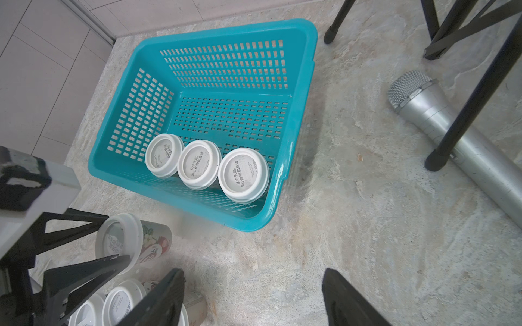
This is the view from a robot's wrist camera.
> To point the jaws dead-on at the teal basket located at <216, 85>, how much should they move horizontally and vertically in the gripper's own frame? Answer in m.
left by 0.081 m and up by 0.068 m
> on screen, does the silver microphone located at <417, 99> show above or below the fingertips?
above
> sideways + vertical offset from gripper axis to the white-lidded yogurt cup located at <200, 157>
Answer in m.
left by 0.087 m and down by 0.023 m
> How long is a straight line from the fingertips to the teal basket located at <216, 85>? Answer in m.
0.370 m
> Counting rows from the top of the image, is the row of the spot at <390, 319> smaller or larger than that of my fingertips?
larger
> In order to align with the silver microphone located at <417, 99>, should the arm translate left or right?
right
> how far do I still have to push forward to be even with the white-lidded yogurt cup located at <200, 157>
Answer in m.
0.206 m
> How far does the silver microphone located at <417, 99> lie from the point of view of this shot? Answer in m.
0.229 m
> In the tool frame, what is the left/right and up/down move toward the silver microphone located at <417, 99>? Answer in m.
right by 0.204 m and up by 0.062 m
